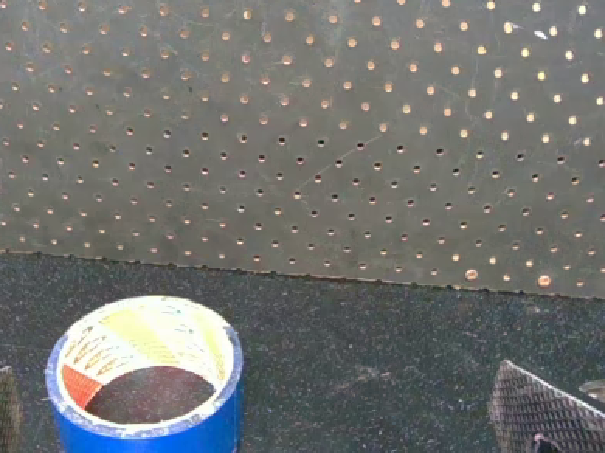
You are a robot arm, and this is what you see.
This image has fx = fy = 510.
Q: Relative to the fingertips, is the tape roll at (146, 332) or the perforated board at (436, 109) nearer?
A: the tape roll
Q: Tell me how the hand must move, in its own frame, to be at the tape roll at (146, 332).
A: left by 0.063 m, down by 0.113 m, forward by 0.139 m
